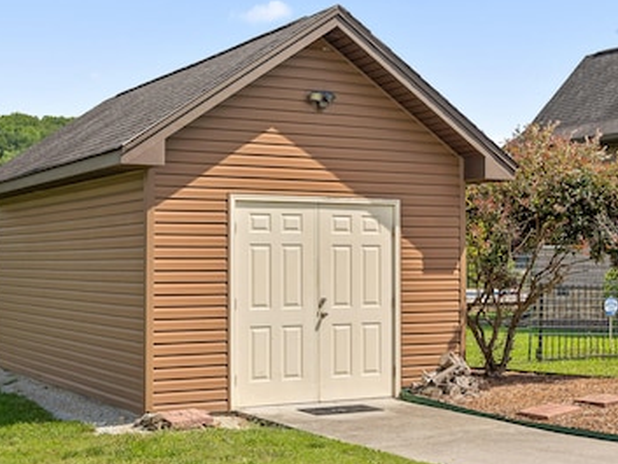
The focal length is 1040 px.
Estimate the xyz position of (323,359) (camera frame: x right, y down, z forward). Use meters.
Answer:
(0.16, 1.48, 12.00)

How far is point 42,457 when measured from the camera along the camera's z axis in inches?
358

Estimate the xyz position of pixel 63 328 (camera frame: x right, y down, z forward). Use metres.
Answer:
(-3.27, 1.28, 13.78)

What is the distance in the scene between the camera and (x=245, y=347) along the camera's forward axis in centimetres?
1150

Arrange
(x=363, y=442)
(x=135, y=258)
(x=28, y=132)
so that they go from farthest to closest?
(x=28, y=132) → (x=135, y=258) → (x=363, y=442)

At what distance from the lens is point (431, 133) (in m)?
12.8

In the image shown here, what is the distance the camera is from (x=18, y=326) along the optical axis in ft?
52.5

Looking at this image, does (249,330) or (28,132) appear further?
(28,132)

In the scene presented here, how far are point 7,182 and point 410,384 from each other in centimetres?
626

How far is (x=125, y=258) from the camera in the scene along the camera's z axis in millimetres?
11508

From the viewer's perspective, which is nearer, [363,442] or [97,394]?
[363,442]

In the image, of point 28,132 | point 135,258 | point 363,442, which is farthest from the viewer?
point 28,132

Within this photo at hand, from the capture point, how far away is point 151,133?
417 inches

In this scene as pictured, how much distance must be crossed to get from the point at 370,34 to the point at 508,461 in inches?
212

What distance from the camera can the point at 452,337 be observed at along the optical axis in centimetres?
1297

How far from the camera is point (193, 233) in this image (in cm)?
1120

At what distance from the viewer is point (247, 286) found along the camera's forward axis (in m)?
11.5

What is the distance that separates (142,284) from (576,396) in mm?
5117

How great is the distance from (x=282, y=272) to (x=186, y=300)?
121 cm

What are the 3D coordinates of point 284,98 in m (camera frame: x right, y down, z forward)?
(-0.28, -1.52, 11.83)

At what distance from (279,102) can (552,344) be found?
10063mm

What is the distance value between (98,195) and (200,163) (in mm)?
1759

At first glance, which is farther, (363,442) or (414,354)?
(414,354)
